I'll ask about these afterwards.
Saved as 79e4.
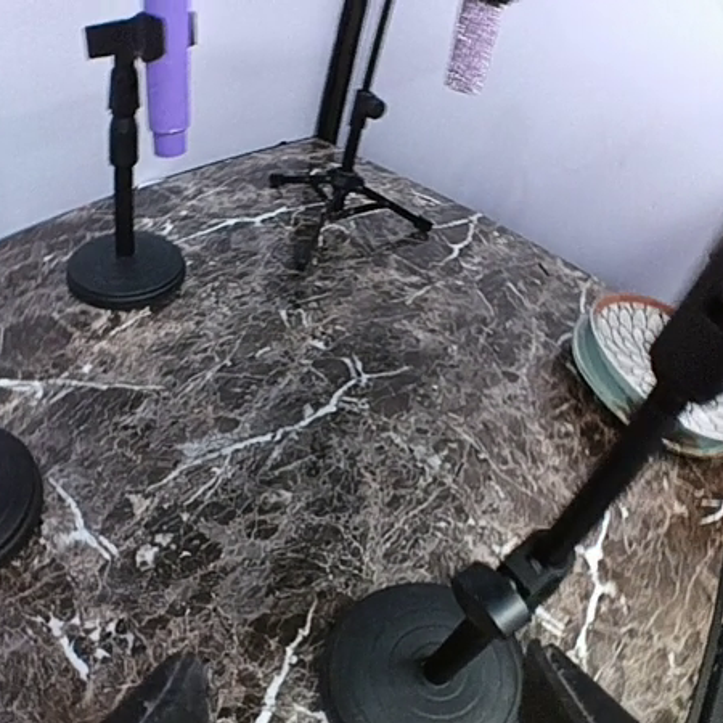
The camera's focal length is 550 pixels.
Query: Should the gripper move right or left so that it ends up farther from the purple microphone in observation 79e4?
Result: Right
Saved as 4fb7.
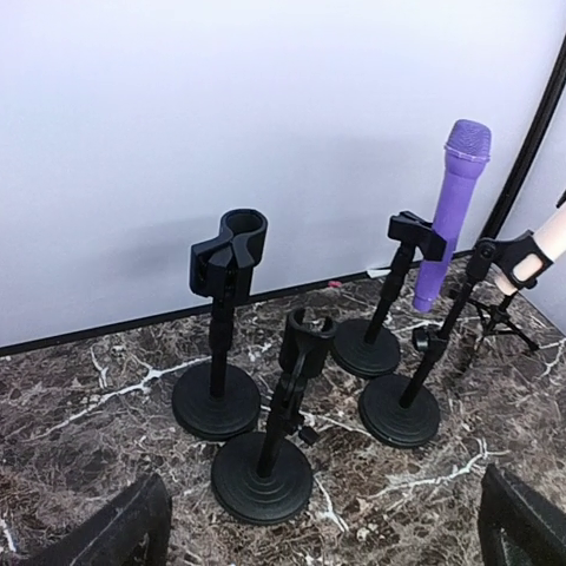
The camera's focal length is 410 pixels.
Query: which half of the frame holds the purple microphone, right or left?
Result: Right
